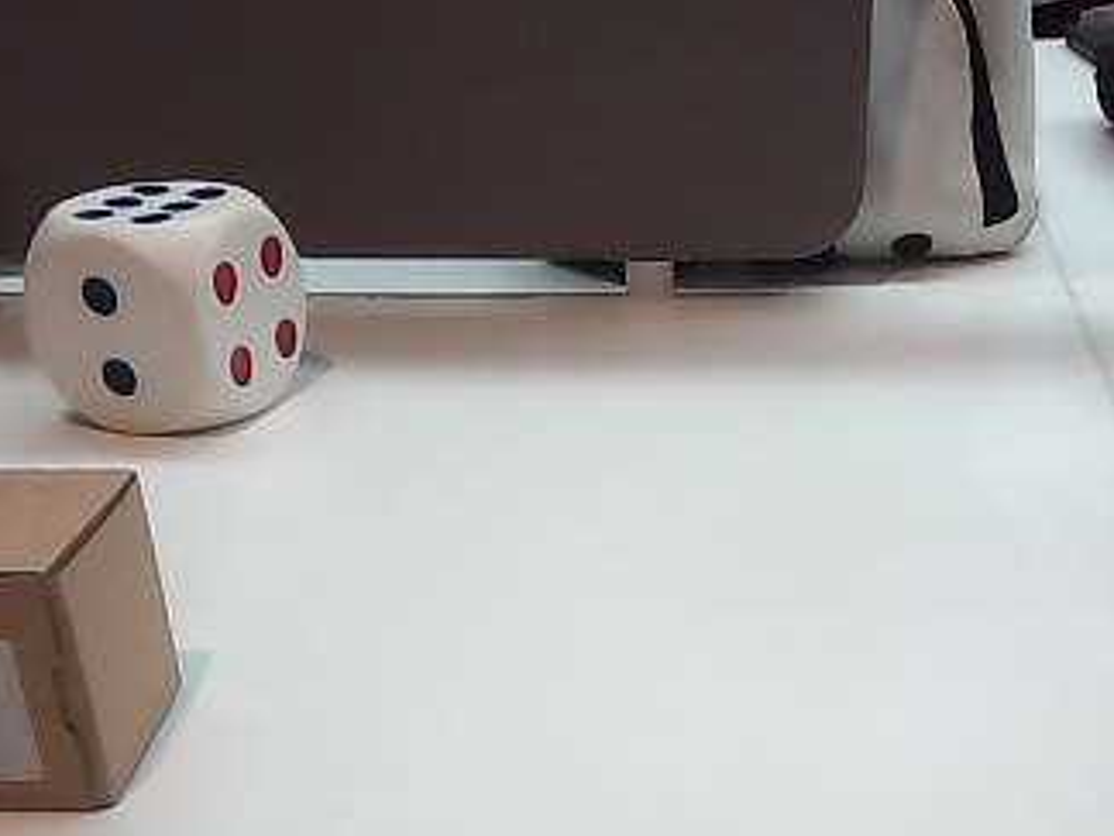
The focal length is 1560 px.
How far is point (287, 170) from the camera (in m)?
0.734
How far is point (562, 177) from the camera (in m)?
0.723
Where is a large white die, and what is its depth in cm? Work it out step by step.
Position in the image: (166, 307)
Opposite edges: (25, 306), (304, 306)
Span in pixels = 304 − 25 = 279 px
Physical span ≈ 10.7 cm
Depth = focal length × physical span ÷ span in pixels = 1560 × 10.7 ÷ 279 = 59.8 cm
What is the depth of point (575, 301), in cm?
76.2
